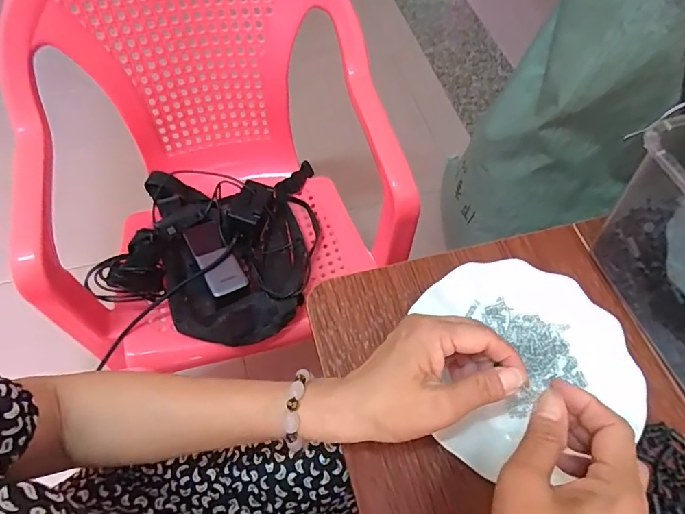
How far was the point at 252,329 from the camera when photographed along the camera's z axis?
60.6 cm

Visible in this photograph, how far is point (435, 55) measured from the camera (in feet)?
4.677

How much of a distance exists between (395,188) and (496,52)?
1157mm

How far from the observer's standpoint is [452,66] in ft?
4.587

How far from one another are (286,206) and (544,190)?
422 mm

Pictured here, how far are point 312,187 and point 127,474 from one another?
48.4cm

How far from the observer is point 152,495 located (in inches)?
16.70

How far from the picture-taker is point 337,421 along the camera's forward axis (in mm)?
296

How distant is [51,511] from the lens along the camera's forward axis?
23.1cm

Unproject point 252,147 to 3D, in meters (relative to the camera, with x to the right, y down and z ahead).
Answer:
(-0.151, -0.184, 0.765)

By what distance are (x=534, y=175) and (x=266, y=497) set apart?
0.604 metres

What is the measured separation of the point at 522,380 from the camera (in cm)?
30.1

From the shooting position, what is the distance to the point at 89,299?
0.581 m

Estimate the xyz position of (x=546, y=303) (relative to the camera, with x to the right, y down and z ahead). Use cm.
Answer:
(18.6, 4.3, 41.7)

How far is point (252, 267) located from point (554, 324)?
1.417 ft

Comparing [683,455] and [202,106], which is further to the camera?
[202,106]

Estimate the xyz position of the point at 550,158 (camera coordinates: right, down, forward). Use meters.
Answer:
(0.319, -0.151, 0.702)

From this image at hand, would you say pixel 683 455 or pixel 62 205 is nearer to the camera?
pixel 683 455

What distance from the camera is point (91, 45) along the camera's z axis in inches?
22.77

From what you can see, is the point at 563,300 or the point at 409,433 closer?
the point at 409,433

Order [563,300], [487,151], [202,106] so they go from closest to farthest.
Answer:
[563,300]
[202,106]
[487,151]

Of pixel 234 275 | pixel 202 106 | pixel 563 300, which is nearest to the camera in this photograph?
pixel 563 300

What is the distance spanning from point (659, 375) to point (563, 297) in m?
0.101
